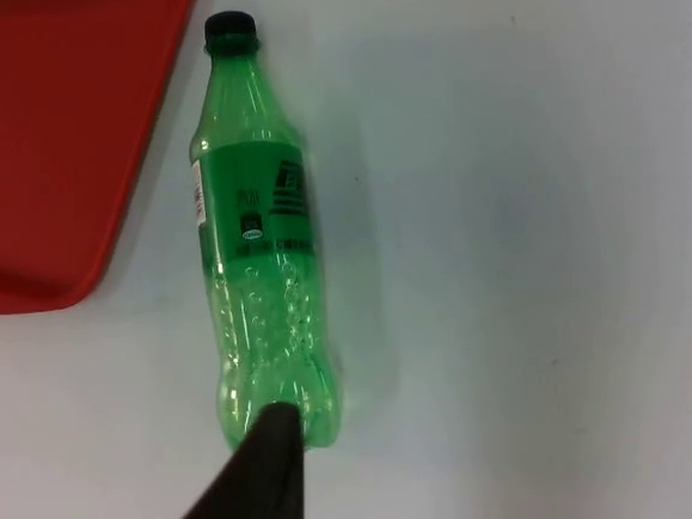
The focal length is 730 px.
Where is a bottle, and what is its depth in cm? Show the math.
Pixel: (252, 207)
Edges: (200, 237), (310, 225)
Apparent size = √((310 - 200)² + (237 - 225)²) = 111 px
True size ≈ 5.7 cm
Distance from the camera = focal length × true size / apparent size = 730 × 5.7 / 111 = 37.5 cm
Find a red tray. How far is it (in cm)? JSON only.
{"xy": [68, 41], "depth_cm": 46.4}
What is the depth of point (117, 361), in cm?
42.3
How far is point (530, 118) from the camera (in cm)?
41.4
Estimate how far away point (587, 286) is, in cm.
39.1
